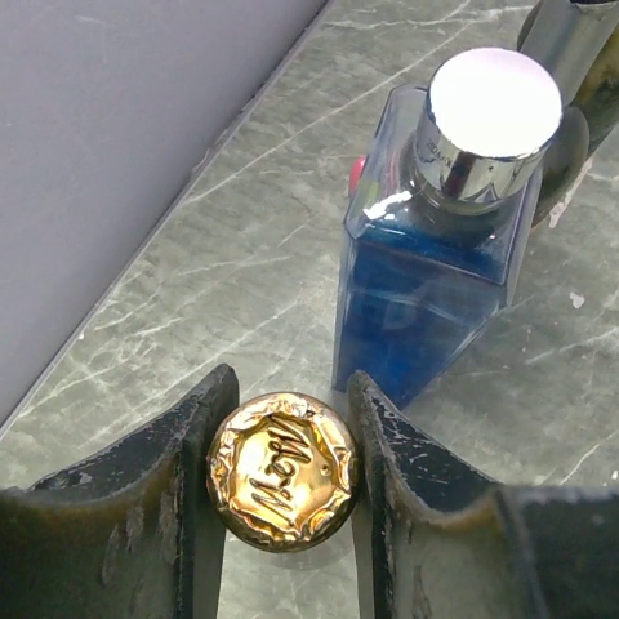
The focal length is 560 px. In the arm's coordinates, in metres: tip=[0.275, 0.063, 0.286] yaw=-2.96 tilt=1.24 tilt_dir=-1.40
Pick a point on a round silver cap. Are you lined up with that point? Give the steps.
Round silver cap: pixel (489, 123)
Going straight down, the gripper lands at: (305, 465)
Offset right in the image ~ 0.047 m
Offset up in the image ~ 0.054 m
Image right, in the arm's axes = (cos(yaw), sin(yaw)) = (cos(-2.96), sin(-2.96)) = (-0.984, -0.181)
Image up, in the arm's axes = (-sin(yaw), cos(yaw)) = (0.181, -0.984)
Move = offset right * image right + offset up * image up = 0.047 * (-0.984, -0.181) + 0.054 * (0.181, -0.984) = (-0.036, -0.062) m
Goal = tip + move = (0.275, 0.063) + (-0.036, -0.062) = (0.239, 0.001) m
Length of the move = sqrt((-0.036)**2 + (-0.062)**2) = 0.072 m
Lined up (within 0.02 m)? 0.072 >= 0.02, so no
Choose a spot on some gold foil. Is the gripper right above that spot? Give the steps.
Gold foil: pixel (284, 457)
Going straight down, the gripper lands at: (305, 465)
Offset right in the image ~ -0.001 m
Offset up in the image ~ -0.025 m
Image right, in the arm's axes = (cos(yaw), sin(yaw)) = (cos(-2.96), sin(-2.96)) = (-0.984, -0.181)
Image up, in the arm's axes = (-sin(yaw), cos(yaw)) = (0.181, -0.984)
Move = offset right * image right + offset up * image up = -0.001 * (-0.984, -0.181) + (-0.025) * (0.181, -0.984) = (-0.004, 0.025) m
Goal = tip + move = (0.275, 0.063) + (-0.004, 0.025) = (0.271, 0.088) m
Length of the move = sqrt((-0.004)**2 + 0.025**2) = 0.025 m
Lined up (within 0.02 m)? 0.025 >= 0.02, so no
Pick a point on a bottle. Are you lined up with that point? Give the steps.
Bottle: pixel (442, 194)
Going straight down, the gripper lands at: (305, 465)
Offset right in the image ~ 0.039 m
Offset up in the image ~ 0.049 m
Image right, in the arm's axes = (cos(yaw), sin(yaw)) = (cos(-2.96), sin(-2.96)) = (-0.984, -0.181)
Image up, in the arm's axes = (-sin(yaw), cos(yaw)) = (0.181, -0.984)
Move = offset right * image right + offset up * image up = 0.039 * (-0.984, -0.181) + 0.049 * (0.181, -0.984) = (-0.030, -0.055) m
Goal = tip + move = (0.275, 0.063) + (-0.030, -0.055) = (0.245, 0.008) m
Length of the move = sqrt((-0.030)**2 + (-0.055)**2) = 0.063 m
Lined up (within 0.02 m)? 0.063 >= 0.02, so no
